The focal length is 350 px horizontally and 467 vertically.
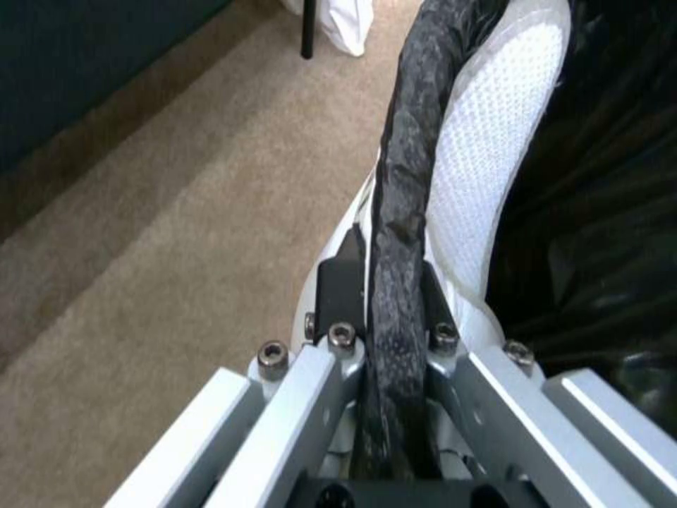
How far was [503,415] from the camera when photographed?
0.075 metres

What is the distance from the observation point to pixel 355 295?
110 millimetres

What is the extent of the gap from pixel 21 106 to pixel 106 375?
0.235 metres

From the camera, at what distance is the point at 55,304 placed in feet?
1.432

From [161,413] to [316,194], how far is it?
32.9 centimetres

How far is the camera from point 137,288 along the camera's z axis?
0.463 metres

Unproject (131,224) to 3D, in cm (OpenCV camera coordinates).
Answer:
(-30.0, -3.1, 49.8)

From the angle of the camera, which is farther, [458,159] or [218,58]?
[218,58]

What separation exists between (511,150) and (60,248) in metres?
0.553

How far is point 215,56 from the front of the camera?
0.670 meters

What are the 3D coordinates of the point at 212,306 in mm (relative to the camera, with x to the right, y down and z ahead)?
(-172, 55, 472)

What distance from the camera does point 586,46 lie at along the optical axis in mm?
170

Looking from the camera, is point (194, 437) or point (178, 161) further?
point (178, 161)

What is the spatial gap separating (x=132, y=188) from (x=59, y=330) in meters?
0.179

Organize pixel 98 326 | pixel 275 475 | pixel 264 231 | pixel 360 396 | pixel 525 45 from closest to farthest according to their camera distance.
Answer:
pixel 275 475 < pixel 360 396 < pixel 525 45 < pixel 98 326 < pixel 264 231

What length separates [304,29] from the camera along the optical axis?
27.28 inches

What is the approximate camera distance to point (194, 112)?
604mm

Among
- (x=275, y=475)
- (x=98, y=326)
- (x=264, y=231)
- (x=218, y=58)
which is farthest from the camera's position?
(x=218, y=58)

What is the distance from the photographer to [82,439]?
1.260ft

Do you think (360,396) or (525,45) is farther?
(525,45)

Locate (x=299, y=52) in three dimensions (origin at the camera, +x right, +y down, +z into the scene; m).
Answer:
(-0.080, -0.316, 0.720)

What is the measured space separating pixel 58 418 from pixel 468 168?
47.4 centimetres
